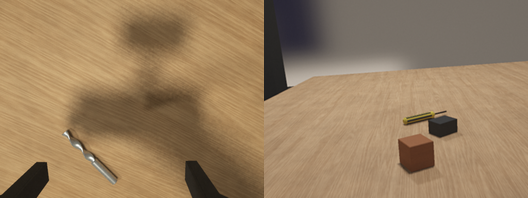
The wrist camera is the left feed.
How far does the spot at pixel (88,150) lie from the point of view of this shot? 25.3 cm
What distance is the spot at pixel (224,175) from the camera at? 26.3 cm
Is the gap between the camera and the spot at pixel (109,99) smaller than 20 cm? True or false? False
Is the gap between the camera and the spot at pixel (215,156) smaller than 20 cm? True or false? False
How far from the camera would you say the spot at pixel (109,81) is? 23.1 cm
Give an estimate of the distance between the spot at pixel (224,175) and the spot at pixel (109,99). 18.8 cm
How far is the spot at pixel (205,100) from me, looking through this camera? 23.7 cm
